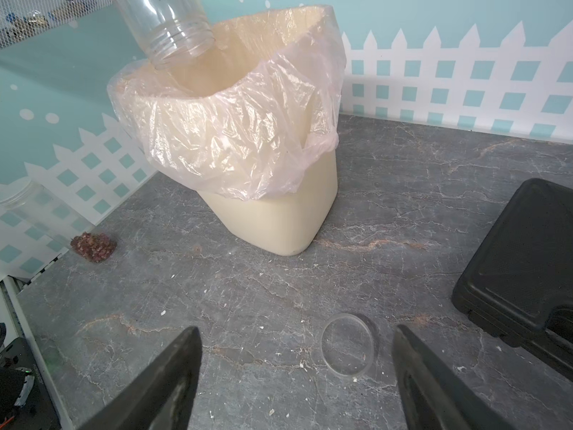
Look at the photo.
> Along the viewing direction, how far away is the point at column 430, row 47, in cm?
The point at column 430, row 47 sits about 44cm away.
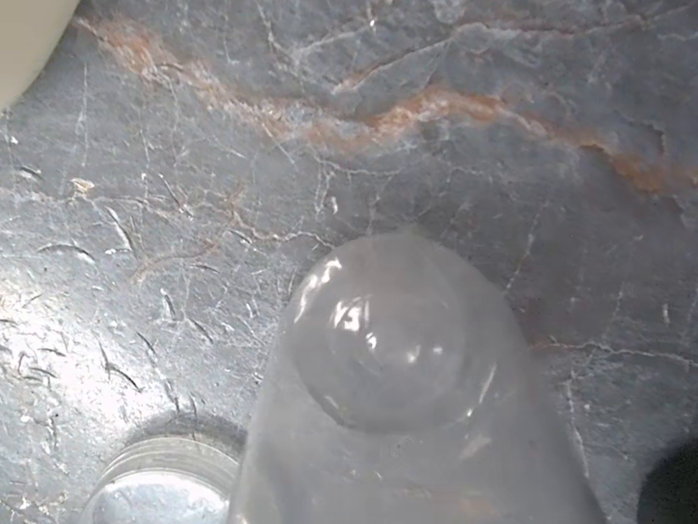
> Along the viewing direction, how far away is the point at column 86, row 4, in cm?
The point at column 86, row 4 sits about 15cm away.
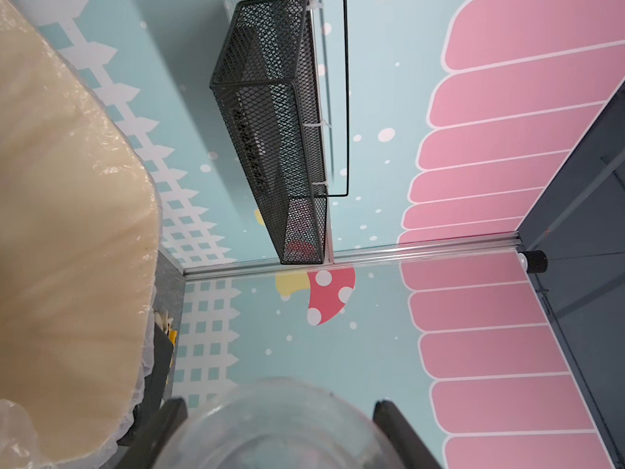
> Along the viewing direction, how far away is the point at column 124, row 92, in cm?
The point at column 124, row 92 sits about 47cm away.
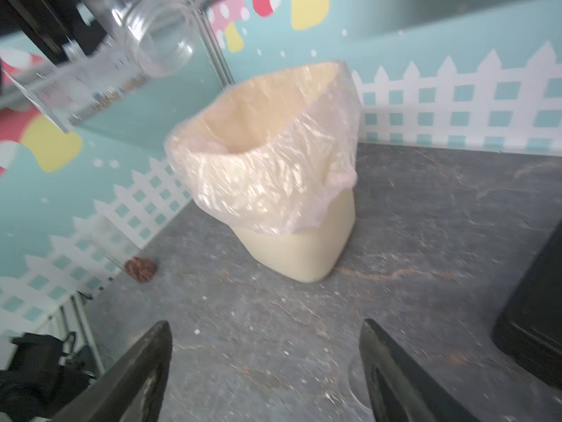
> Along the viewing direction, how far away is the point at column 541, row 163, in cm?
The point at column 541, row 163 sits about 42cm away.
